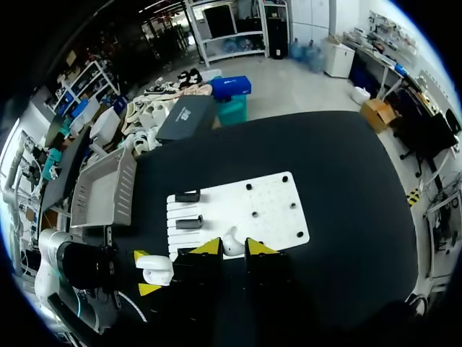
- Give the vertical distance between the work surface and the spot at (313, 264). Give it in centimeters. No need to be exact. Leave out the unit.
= 0
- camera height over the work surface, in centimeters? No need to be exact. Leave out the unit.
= 31
